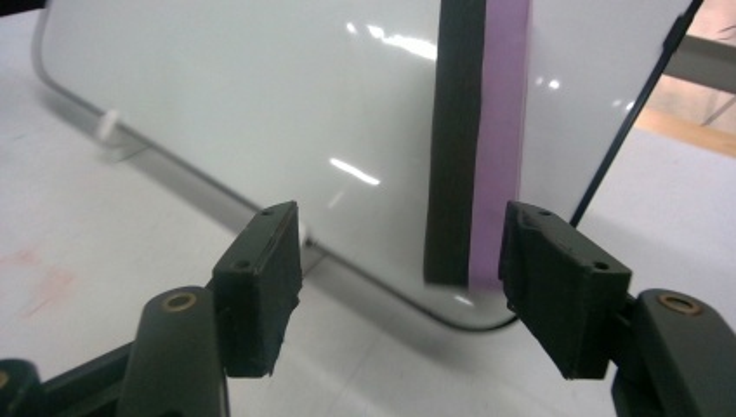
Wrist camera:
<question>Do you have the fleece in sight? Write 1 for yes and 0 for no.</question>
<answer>0</answer>
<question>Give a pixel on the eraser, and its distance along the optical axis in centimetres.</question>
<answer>column 476, row 141, 12.5 centimetres</answer>
